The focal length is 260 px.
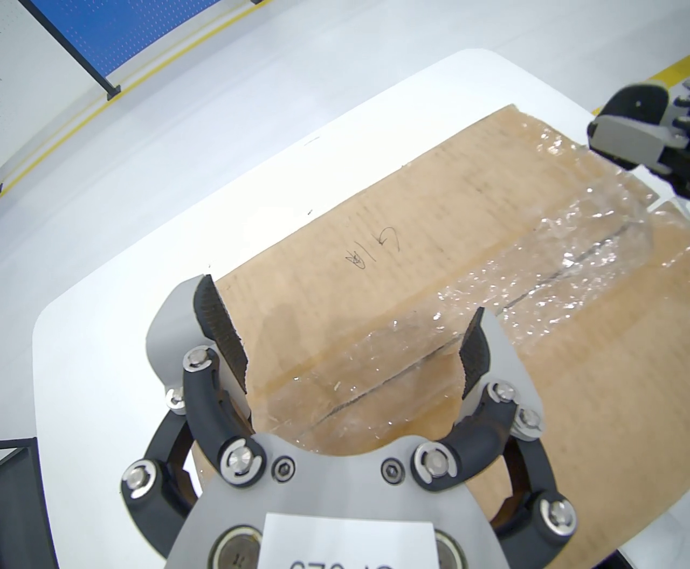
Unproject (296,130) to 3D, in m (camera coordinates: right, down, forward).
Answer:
(-0.196, -0.823, 1.318)

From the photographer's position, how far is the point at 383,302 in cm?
15.9

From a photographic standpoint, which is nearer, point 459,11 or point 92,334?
point 92,334

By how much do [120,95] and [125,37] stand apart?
40.9cm

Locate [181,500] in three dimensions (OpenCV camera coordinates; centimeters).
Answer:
(-4.1, 5.6, 6.5)

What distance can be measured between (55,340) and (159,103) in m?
2.04

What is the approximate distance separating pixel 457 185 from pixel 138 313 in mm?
468

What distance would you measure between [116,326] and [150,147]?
5.609 feet

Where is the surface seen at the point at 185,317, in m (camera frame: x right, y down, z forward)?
(-0.055, 0.010, 0.094)

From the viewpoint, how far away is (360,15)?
5.130ft

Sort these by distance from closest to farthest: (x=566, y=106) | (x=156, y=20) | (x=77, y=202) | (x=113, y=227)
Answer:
(x=566, y=106) < (x=113, y=227) < (x=77, y=202) < (x=156, y=20)

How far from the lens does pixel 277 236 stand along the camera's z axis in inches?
15.43

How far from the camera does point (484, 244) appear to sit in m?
0.16

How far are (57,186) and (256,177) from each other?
88.45 inches

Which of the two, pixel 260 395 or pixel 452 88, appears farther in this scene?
pixel 452 88

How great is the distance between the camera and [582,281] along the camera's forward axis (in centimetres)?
14.2

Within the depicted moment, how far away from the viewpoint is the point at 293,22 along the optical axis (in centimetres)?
171.5

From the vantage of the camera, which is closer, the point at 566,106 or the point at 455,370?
the point at 455,370

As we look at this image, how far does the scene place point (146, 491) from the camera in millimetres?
61

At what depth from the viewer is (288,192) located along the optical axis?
41.7 cm

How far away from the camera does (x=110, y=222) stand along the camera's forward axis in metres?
1.41

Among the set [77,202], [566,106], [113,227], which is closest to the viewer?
[566,106]

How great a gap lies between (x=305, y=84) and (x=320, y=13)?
80.6 cm
